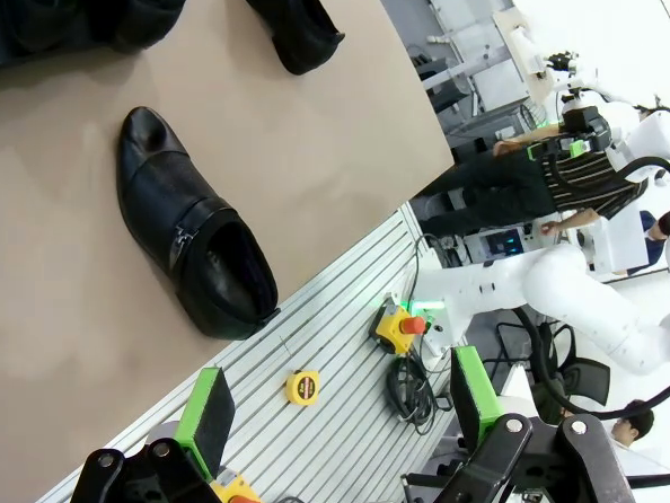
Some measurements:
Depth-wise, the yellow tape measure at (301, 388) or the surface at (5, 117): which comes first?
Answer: surface at (5, 117)
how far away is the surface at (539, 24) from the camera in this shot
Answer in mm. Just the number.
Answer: 2987
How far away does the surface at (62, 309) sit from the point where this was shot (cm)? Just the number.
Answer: 33.1
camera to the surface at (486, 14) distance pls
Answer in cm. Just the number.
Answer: 325.0
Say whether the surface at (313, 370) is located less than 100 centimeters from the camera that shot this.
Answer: Yes
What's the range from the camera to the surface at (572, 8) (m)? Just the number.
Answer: 2.735
